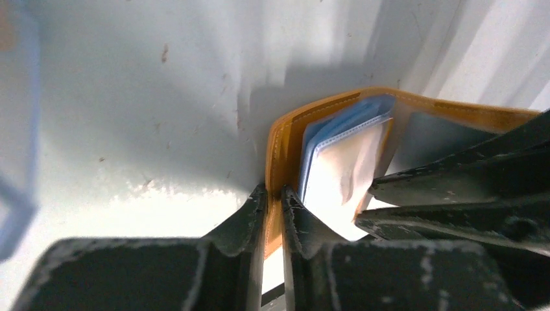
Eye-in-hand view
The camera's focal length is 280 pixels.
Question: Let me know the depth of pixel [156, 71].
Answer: About 9 centimeters.

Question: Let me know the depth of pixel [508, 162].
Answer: About 11 centimeters.

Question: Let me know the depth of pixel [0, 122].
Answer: About 7 centimeters.

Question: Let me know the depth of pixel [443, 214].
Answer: About 12 centimeters.

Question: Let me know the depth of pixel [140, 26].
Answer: About 8 centimeters.

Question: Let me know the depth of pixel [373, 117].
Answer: About 14 centimeters.

